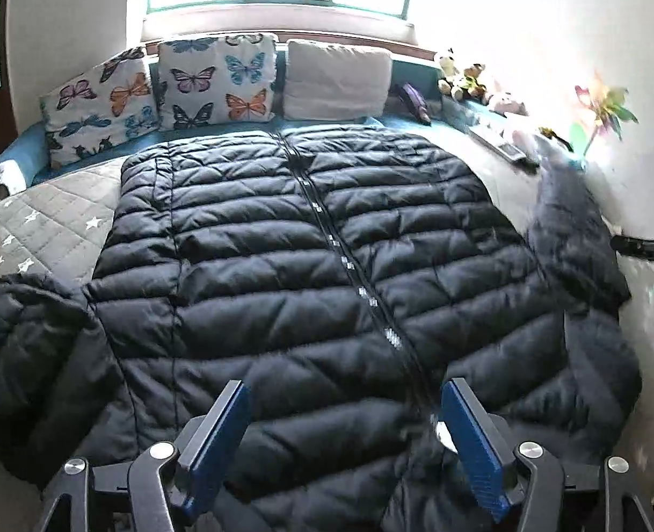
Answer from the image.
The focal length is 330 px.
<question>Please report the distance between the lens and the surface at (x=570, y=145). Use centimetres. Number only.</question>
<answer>136.4</answer>
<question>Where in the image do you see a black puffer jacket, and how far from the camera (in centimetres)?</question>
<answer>(x=291, y=266), 26.7 cm</answer>
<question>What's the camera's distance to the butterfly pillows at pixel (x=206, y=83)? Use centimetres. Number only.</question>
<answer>154.8</answer>
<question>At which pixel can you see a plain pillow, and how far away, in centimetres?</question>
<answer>(x=338, y=81), 180.9 cm</answer>
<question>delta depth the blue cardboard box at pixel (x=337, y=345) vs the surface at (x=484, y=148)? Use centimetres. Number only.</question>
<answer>No blue cardboard box visible.</answer>
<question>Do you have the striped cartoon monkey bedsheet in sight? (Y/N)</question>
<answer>N.</answer>
